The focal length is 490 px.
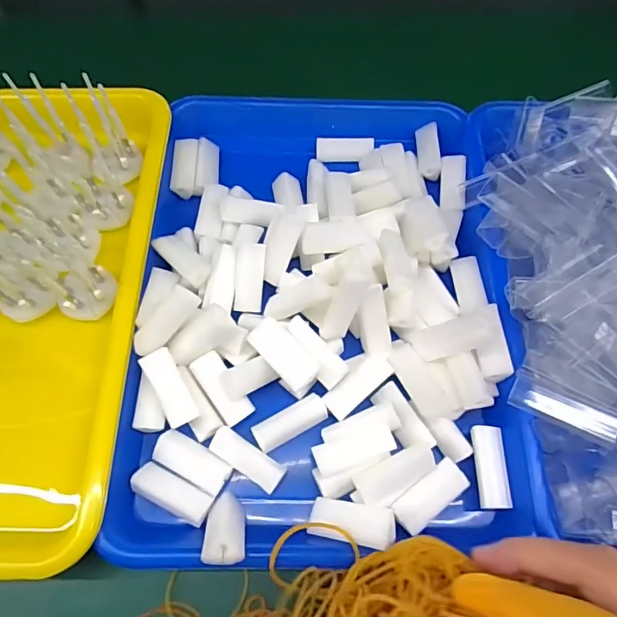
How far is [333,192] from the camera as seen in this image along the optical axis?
0.349 meters

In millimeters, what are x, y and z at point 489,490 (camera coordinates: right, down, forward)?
(103, 103, 276)

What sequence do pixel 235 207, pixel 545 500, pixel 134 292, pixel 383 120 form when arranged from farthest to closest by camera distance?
pixel 383 120 → pixel 235 207 → pixel 134 292 → pixel 545 500

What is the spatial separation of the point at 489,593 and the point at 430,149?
30.3 cm

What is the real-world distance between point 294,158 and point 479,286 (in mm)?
188

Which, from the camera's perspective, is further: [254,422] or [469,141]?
[469,141]

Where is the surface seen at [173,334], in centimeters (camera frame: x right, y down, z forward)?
(-8.3, 1.6, 29.9)

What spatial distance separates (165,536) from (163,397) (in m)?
0.077

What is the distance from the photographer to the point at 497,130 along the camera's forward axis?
37.7 centimetres

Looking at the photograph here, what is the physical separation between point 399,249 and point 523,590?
0.197 metres

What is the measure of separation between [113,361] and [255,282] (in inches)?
3.90

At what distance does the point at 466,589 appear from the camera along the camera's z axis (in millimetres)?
202

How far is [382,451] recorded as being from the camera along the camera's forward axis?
10.86 inches

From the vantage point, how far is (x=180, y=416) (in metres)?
0.285

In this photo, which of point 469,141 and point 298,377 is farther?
point 469,141

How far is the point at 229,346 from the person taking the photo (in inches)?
11.77

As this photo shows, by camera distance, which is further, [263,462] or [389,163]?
[389,163]

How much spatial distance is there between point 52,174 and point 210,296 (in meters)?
0.160

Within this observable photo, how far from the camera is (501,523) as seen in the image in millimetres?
279

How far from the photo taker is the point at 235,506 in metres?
0.264

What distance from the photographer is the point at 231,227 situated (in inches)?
13.82

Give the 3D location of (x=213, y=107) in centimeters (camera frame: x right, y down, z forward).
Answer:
(-7.6, -16.0, 38.7)

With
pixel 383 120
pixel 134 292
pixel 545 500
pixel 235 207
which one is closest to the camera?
pixel 545 500
